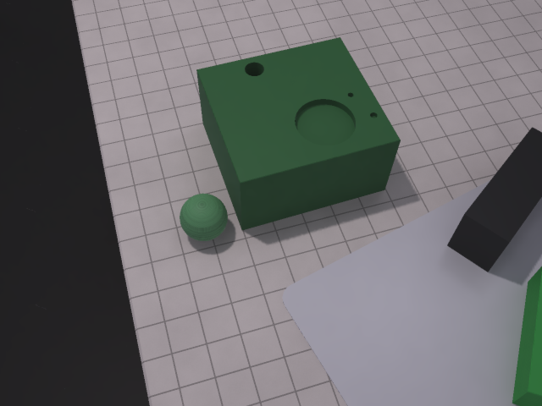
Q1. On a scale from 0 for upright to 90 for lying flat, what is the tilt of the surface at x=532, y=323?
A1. 1 deg.

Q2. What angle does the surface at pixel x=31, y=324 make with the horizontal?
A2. 0 deg.

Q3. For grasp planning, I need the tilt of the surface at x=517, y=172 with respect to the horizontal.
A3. 0 deg.

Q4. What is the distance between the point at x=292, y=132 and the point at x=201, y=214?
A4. 98 mm.

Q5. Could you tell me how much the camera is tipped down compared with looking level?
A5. 57 deg.

